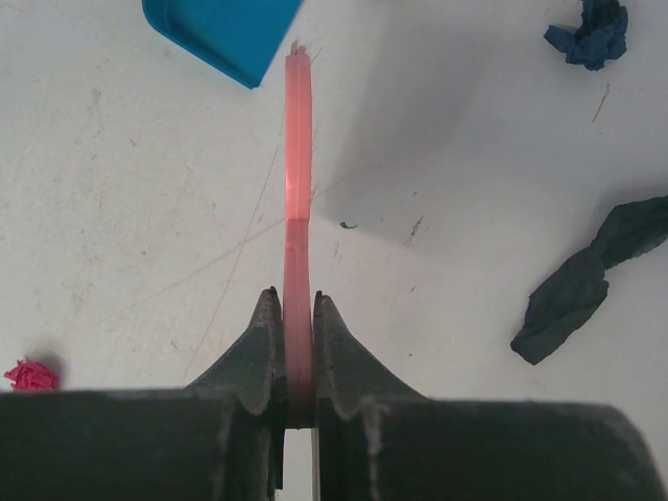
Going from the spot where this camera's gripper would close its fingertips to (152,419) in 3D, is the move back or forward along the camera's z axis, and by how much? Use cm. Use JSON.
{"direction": "back", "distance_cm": 11.6}

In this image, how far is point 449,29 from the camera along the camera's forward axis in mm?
313

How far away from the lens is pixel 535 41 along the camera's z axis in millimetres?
302

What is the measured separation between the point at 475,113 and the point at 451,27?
63 mm

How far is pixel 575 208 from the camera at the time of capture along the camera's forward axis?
0.294 meters

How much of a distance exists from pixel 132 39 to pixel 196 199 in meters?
0.148

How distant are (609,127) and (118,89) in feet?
1.182

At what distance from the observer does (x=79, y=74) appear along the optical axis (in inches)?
14.37

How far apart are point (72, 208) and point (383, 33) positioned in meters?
0.282

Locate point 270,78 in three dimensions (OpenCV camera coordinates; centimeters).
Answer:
(-4.8, -12.9, 33.4)

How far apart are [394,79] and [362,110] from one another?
3.0 cm

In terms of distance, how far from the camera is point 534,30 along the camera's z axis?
0.993 ft

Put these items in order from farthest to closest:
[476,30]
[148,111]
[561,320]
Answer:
1. [148,111]
2. [476,30]
3. [561,320]

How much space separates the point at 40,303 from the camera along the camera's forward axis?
36.2 cm

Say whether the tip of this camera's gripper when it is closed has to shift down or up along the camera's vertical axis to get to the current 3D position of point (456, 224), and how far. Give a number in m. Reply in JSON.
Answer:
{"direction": "up", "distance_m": 0.034}

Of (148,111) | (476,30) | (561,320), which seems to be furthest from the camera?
(148,111)

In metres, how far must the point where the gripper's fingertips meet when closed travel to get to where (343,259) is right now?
0.171

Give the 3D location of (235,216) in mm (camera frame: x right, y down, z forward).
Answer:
(-74, -25, 334)

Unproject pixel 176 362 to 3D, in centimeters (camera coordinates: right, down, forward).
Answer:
(-12.1, 8.6, 33.8)

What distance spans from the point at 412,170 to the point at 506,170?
60 millimetres

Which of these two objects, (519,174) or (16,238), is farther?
(16,238)

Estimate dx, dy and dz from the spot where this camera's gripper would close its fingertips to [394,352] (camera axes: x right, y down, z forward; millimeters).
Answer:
(51, 52, 160)

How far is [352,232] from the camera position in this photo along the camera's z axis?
0.318 m

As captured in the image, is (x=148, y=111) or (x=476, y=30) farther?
(x=148, y=111)

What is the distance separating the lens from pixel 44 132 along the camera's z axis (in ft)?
1.210

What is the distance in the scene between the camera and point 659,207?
276 mm
